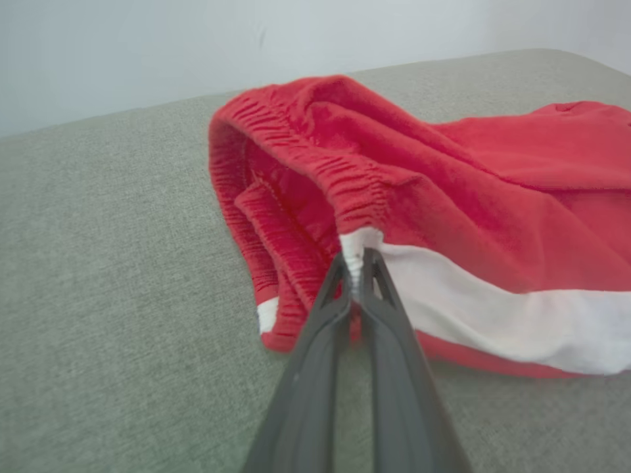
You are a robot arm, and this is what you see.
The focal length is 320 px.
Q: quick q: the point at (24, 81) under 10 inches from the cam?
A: No
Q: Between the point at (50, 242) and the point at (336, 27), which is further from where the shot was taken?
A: The point at (336, 27)
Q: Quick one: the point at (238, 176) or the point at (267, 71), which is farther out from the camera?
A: The point at (267, 71)
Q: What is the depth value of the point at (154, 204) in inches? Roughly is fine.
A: About 7 inches
